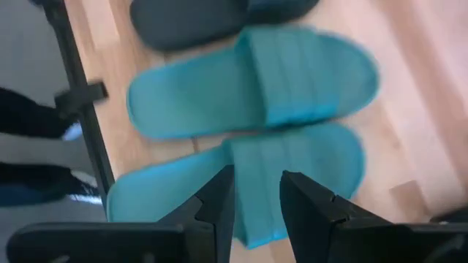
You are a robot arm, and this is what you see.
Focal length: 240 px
Operator: If the black slide at (178,25) were pushed sideways until it fit snugly against the teal slide at (295,77), which way would it travel in the photo, left or right?
Robot: Right.
Operator: Would sliding the teal slide at (295,77) leftward in the image start closing the horizontal gap to the black slide at (178,25)?
Robot: Yes.
Operator: If a horizontal line swept down the image from its top edge, which would it touch first, the black slide at (178,25) or the teal slide at (295,77)?
Robot: The black slide.
Operator: Viewing this photo on a small screen that starts at the top and scrolls down, which of the black slide at (178,25) or the teal slide at (295,77) comes into view first?
Robot: The black slide.
